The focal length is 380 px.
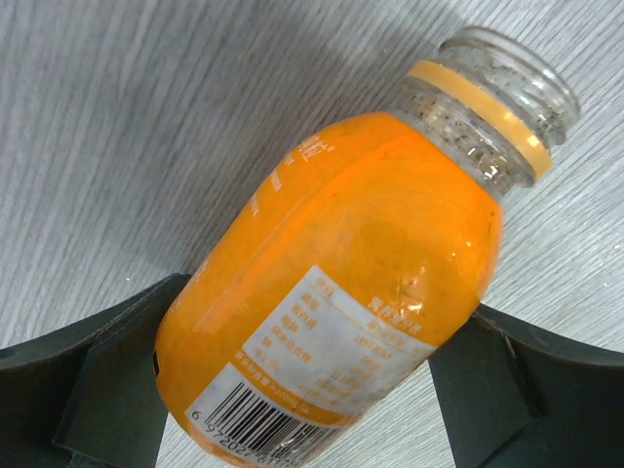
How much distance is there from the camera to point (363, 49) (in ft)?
0.352

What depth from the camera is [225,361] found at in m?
0.088

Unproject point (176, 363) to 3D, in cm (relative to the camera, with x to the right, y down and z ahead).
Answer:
(-3.4, 3.2, 9.5)

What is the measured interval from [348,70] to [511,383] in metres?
0.091

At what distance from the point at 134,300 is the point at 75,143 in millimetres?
55

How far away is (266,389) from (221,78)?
0.087m

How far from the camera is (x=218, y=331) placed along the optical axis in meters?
0.088

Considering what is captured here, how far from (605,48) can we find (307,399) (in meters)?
0.124

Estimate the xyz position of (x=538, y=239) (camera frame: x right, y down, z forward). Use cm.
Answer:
(8.4, 0.1, 14.1)

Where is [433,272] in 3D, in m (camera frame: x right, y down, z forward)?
(0.025, 0.008, 0.079)

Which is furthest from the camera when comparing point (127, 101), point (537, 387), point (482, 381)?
point (127, 101)

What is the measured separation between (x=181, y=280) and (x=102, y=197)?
0.132 feet

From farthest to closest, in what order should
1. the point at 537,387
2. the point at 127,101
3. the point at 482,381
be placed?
1. the point at 127,101
2. the point at 482,381
3. the point at 537,387

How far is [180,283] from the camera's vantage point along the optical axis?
0.137 metres

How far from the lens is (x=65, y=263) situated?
0.494 feet

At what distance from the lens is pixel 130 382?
0.099m

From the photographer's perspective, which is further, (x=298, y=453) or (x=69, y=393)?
(x=298, y=453)

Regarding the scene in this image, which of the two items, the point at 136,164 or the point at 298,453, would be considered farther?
the point at 136,164

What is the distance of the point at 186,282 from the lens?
14.1cm

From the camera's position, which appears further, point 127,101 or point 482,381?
point 127,101

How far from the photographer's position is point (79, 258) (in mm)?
149

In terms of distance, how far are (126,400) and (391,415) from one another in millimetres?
149

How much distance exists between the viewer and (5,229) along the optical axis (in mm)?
142
